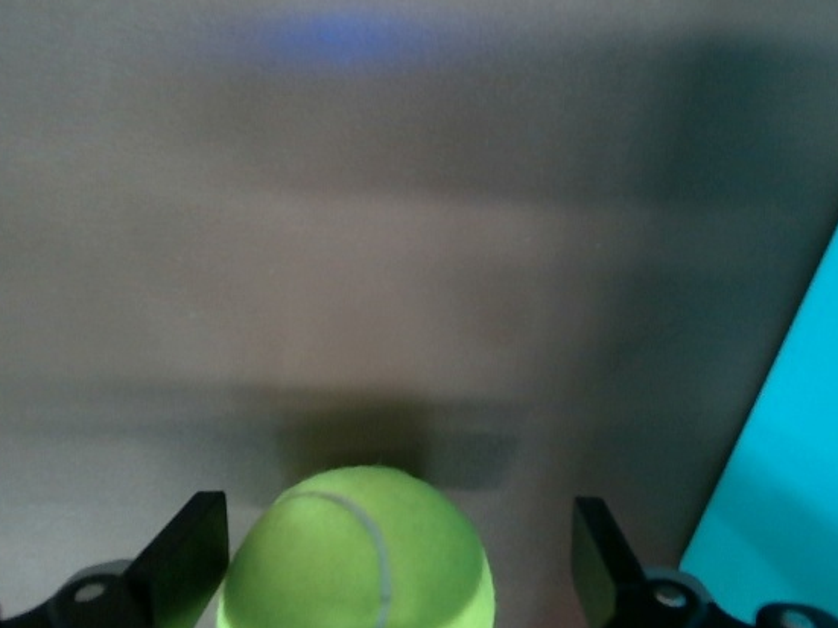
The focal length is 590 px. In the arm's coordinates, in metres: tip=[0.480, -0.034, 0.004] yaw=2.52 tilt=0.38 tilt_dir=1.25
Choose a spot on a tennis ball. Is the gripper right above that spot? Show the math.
Tennis ball: pixel (364, 564)
Where the gripper would land: (402, 488)
Gap right in the picture: about -0.010 m
Gap up in the picture: about 0.021 m (as if seen from straight overhead; perspective puts the point's pixel below the landing spot)
Picture right, in the arm's axes = (cos(yaw), sin(yaw)) = (cos(2.52), sin(2.52)) = (-0.813, 0.582)
Picture up, in the arm's axes = (-sin(yaw), cos(yaw)) = (-0.582, -0.813)
Move = gap right * picture right + gap up * picture up = -0.010 * (-0.813, 0.582) + 0.021 * (-0.582, -0.813) = (-0.004, -0.023) m
New position = tip + move = (0.480, -0.034) + (-0.004, -0.023) = (0.476, -0.057) m
Distance to move = sqrt((-0.004)^2 + (-0.023)^2) = 0.023 m
Lined up (within 0.02 m)? 0.023 >= 0.02, so no
